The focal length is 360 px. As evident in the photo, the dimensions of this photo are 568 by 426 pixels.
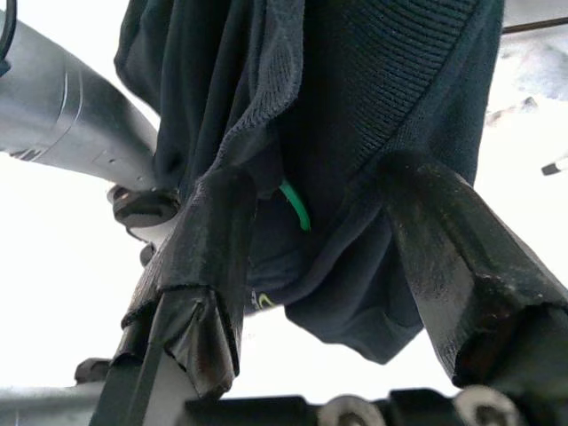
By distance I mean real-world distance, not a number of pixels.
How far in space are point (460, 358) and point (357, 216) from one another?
0.176ft

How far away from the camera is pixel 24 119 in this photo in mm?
242

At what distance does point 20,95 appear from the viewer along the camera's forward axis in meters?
0.233

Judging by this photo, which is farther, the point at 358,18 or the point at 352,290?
the point at 352,290

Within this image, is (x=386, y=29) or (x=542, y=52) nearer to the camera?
(x=386, y=29)

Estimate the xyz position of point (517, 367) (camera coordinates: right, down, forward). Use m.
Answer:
(0.041, 0.028, 0.062)

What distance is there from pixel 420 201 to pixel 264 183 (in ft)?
0.162

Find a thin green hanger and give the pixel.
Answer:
(298, 205)

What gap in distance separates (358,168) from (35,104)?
0.247 meters

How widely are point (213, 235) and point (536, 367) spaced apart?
0.198 ft

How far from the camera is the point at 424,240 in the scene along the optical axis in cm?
7.2

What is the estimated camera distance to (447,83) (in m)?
0.084

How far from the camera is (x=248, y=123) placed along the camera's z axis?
0.087 metres

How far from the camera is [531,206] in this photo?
2.776ft

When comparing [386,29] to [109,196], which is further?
[109,196]

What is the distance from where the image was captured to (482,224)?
0.064 metres

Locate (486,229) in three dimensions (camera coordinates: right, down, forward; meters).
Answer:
(0.036, 0.004, 0.063)

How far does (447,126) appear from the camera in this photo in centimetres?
9.8
